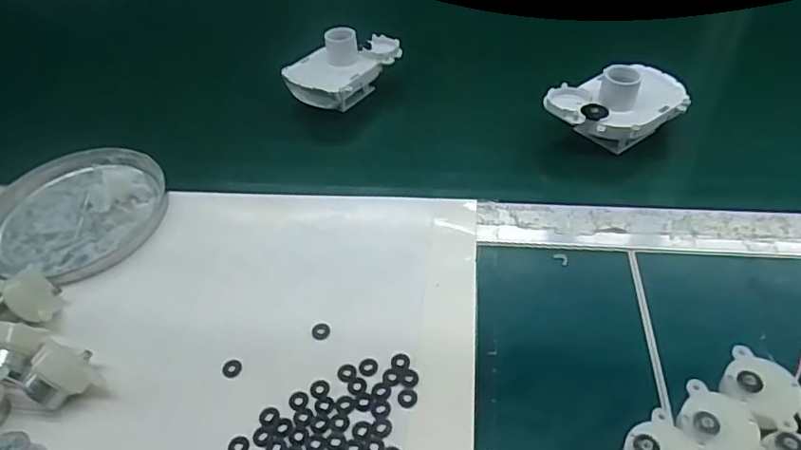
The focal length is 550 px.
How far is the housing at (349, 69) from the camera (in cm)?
50.7
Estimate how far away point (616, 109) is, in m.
0.40
